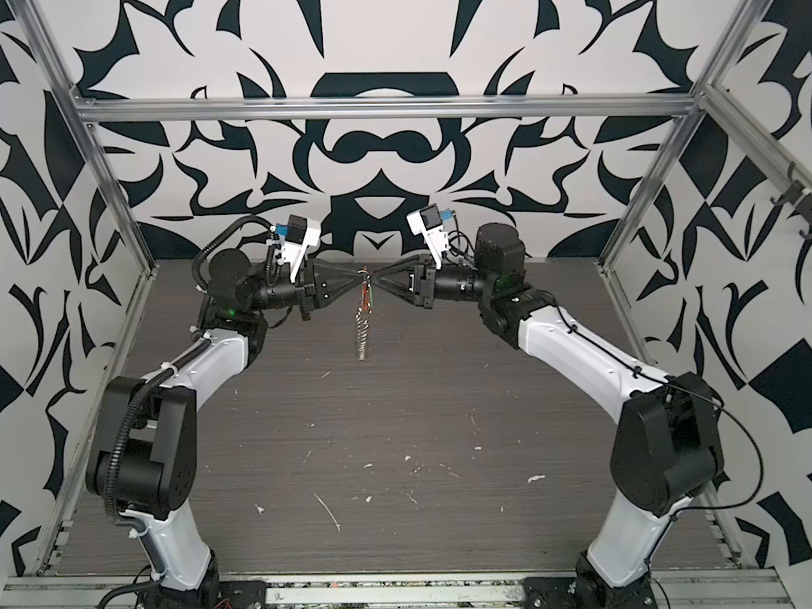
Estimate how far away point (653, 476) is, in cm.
48.4
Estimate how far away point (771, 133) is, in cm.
79.9
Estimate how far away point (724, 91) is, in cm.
90.0
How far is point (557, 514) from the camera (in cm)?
85.1
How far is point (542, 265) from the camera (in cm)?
126.6
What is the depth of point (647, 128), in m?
1.020
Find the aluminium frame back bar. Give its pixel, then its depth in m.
(79, 102), 0.938 m
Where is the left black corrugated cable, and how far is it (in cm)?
(150, 584), 63.8 cm
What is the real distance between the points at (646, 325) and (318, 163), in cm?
86.1
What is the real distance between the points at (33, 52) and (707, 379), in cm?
138.2
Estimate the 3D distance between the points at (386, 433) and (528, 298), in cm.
41.6
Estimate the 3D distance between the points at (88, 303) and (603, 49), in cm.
111.7
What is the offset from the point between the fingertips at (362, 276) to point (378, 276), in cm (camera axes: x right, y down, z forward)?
2.6, 0.0, -0.5
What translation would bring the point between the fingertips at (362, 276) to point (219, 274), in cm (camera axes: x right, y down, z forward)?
-19.6, 0.4, -9.2
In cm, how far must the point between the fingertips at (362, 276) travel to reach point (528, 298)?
24.7
